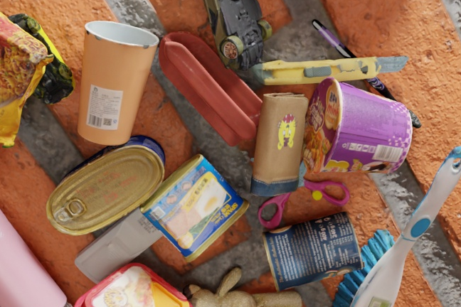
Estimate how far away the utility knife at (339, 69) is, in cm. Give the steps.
Edges: (253, 73), (403, 68)
True size parallel to the image plane: about 17.5 cm
Size in the image = sqrt((403 - 253)^2 + (73 - 68)^2) = 150 px
Focal length: about 650 px
Distance from the camera = focal length * true size / size in the image = 650 * 17.5 / 150 = 75.8 cm
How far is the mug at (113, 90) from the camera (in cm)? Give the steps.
Edges: (123, 23), (113, 145)
True size parallel to the image plane: about 13.5 cm
Size in the image = sqrt((123 - 113)^2 + (145 - 23)^2) = 122 px
Distance from the camera = focal length * true size / size in the image = 650 * 13.5 / 122 = 71.9 cm
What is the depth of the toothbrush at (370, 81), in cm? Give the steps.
Edges: (312, 20), (420, 126)
True size parallel to the image plane: about 18.0 cm
Size in the image = sqrt((420 - 312)^2 + (126 - 20)^2) = 151 px
Distance from the camera = focal length * true size / size in the image = 650 * 18.0 / 151 = 77.5 cm
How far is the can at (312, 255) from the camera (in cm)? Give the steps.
Edges: (268, 261), (356, 237)
True size parallel to the image plane: about 11.3 cm
Size in the image = sqrt((356 - 268)^2 + (261 - 237)^2) = 91 px
Distance from the camera = focal length * true size / size in the image = 650 * 11.3 / 91 = 80.7 cm
